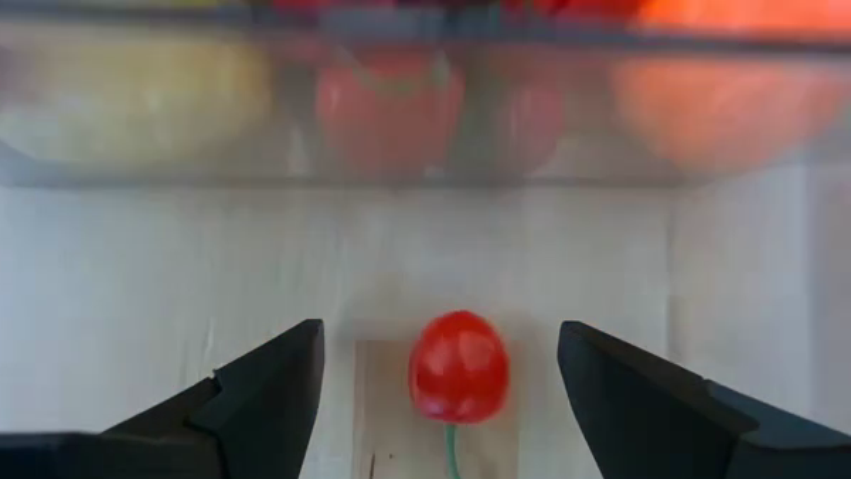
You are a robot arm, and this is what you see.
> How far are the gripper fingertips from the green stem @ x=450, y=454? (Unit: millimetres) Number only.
33
